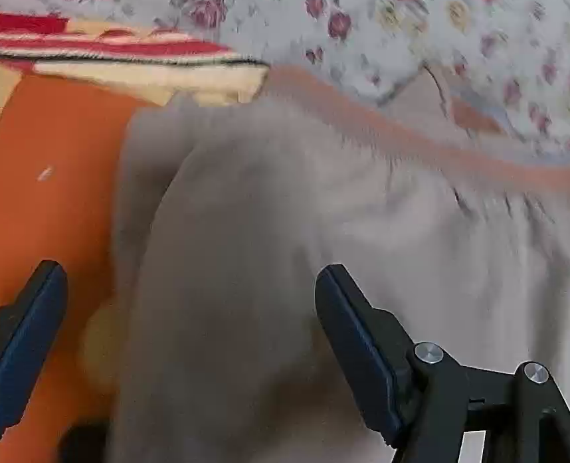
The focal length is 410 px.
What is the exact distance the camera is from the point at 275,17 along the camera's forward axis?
0.863ft

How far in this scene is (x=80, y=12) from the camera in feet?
0.76

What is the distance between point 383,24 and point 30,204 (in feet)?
0.89

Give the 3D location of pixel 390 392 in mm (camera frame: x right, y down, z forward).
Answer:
(23, 33, 78)

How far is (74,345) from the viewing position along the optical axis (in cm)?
15.2

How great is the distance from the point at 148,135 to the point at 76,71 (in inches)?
3.35

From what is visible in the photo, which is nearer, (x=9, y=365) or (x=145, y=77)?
(x=9, y=365)

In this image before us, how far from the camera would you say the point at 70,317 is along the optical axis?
15.7 cm

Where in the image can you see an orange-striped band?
[427, 133]

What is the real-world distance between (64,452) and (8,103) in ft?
0.65

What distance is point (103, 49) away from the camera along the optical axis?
237 mm

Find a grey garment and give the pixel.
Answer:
[361,266]

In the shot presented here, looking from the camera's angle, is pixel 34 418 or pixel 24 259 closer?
pixel 34 418

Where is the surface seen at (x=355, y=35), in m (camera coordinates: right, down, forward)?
(0.058, -0.142, 0.281)

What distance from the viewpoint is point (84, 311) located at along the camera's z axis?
0.16 meters

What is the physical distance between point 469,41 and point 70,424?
0.37m

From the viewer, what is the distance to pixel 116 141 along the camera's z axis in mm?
215

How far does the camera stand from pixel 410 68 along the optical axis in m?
0.30

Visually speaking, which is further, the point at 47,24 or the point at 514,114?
the point at 514,114
